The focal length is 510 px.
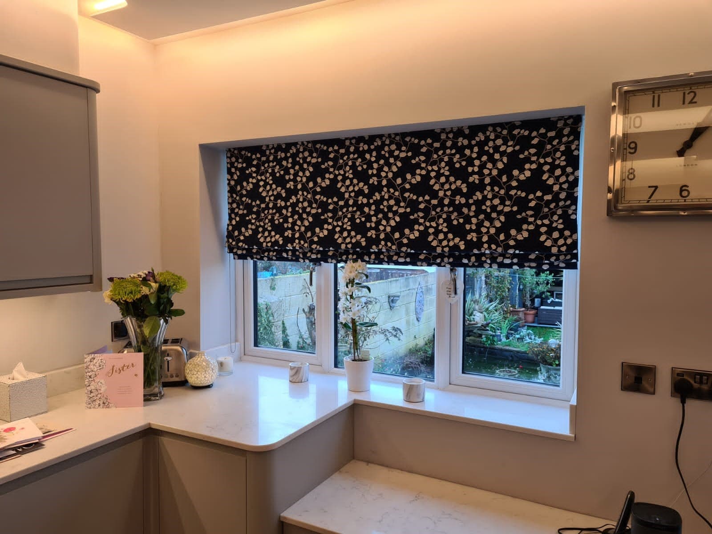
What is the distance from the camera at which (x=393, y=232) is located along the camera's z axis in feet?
6.97

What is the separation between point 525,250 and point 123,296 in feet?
4.98

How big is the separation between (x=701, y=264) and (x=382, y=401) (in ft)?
3.92

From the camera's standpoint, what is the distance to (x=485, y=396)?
2105 mm

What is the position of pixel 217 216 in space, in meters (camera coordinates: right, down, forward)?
(-0.70, -0.26, 2.58)

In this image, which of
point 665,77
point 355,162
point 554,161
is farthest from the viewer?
point 355,162

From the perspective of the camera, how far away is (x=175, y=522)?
69.7 inches

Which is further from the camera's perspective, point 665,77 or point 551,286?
point 551,286

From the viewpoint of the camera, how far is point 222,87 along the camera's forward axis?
2.36 meters

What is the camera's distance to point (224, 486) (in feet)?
5.45

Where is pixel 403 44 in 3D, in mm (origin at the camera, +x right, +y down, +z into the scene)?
(181, -850, 1945)

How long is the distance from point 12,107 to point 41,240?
0.43 metres

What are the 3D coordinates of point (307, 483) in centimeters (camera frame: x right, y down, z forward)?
(-17, 77, 181)

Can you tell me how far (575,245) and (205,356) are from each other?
5.25 ft

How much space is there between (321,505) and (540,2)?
1840 mm

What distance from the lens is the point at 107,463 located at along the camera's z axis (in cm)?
169

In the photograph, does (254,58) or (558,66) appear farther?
(254,58)

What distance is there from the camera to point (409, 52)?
6.35 feet

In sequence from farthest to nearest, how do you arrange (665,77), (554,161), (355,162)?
(355,162) → (554,161) → (665,77)

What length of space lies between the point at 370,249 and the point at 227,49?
114 centimetres

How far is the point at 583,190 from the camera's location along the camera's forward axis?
1.63m

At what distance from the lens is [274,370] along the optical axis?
8.34ft

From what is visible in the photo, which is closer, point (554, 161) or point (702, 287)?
point (702, 287)
